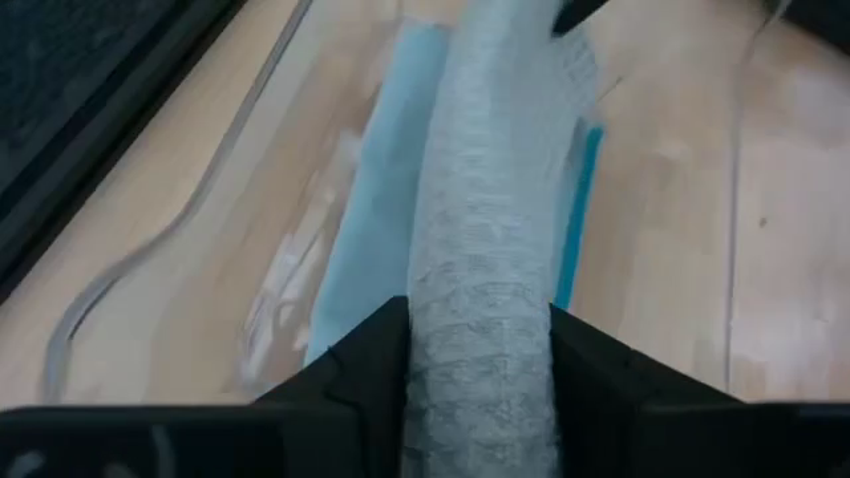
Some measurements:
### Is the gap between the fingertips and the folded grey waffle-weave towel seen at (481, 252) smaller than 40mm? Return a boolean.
true

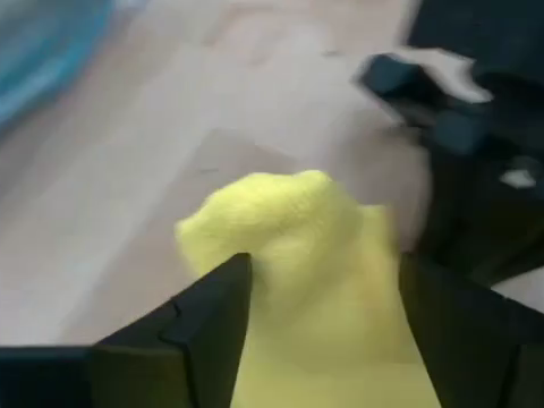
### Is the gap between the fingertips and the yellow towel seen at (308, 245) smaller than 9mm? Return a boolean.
false

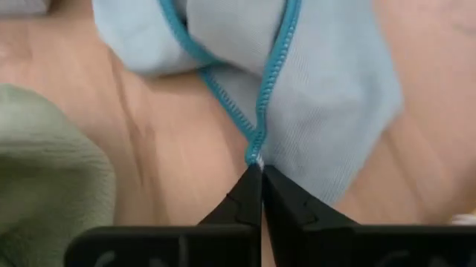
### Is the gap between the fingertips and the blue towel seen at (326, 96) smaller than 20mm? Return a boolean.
false

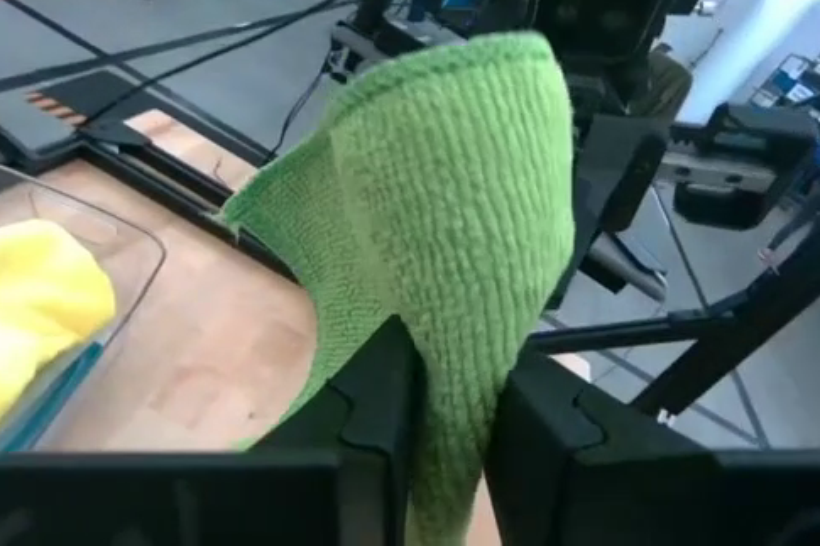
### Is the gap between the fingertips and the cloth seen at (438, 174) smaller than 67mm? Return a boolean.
true

